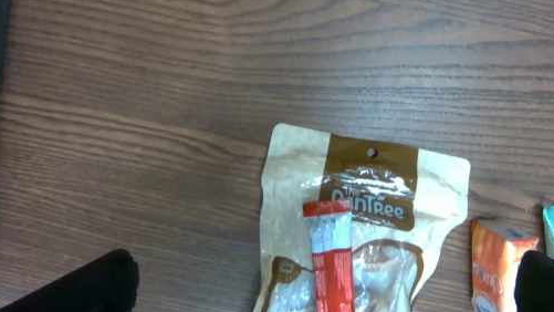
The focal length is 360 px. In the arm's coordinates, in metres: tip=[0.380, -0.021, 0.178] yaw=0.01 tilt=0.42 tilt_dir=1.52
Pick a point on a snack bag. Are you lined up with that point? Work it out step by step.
Snack bag: at (403, 183)
Where the gripper would land: (315, 182)
Gap right in the image ≈ 0.065 m
Gap up in the image ≈ -0.001 m
Image right, in the arm's axes = (cos(yaw), sin(yaw)) = (cos(0.01), sin(0.01)) = (1.000, 0.010)
Image up, in the arm's axes = (-sin(yaw), cos(yaw)) = (-0.010, 1.000)
Move = gap right × image right + gap up × image up = 0.065 × (1.000, 0.010) + (-0.001) × (-0.010, 1.000) = (0.065, 0.000) m
Goal = tip + move = (0.380, -0.021) + (0.065, 0.000) = (0.445, -0.021) m
Length of the move = √(0.065² + 0.000²) = 0.065 m
Lined up (within 0.02 m)? 0.065 ≥ 0.02, so no
